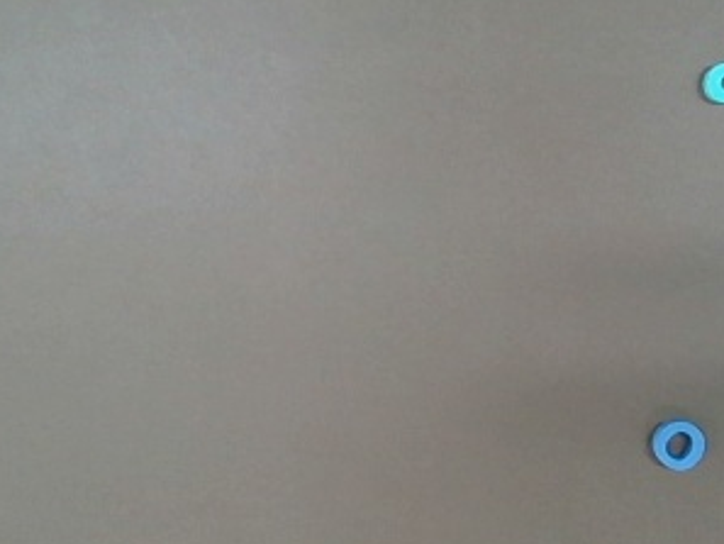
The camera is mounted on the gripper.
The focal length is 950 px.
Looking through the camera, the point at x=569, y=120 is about 596 mm away.
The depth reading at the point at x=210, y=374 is 626 mm.
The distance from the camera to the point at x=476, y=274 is 610 mm.
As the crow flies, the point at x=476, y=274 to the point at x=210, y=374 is 186 mm.
